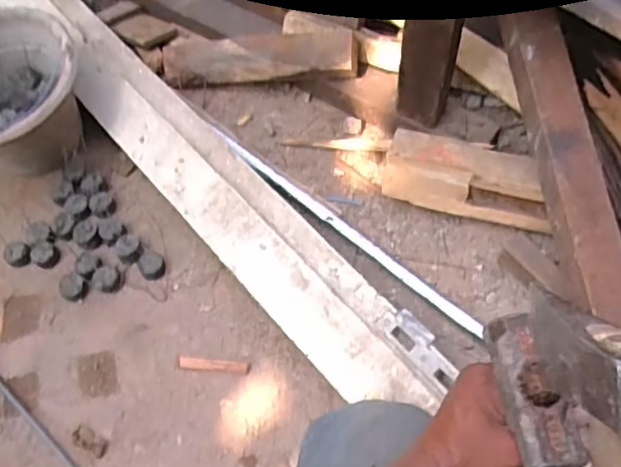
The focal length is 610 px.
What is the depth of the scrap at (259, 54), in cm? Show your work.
Edges: (162, 63), (357, 51)
Physical size ≈ 31.7 cm
Size in the image = √((357 − 162)² + (63 − 51)²) = 195 px
Depth = focal length × physical size / size in the image = 610 × 31.7 / 195 = 99.2 cm
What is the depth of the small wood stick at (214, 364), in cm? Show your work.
Edges: (178, 362), (249, 369)
Physical size ≈ 9.4 cm
Size in the image = √((249 − 178)² + (369 − 362)²) = 71 px
Depth = focal length × physical size / size in the image = 610 × 9.4 / 71 = 80.8 cm
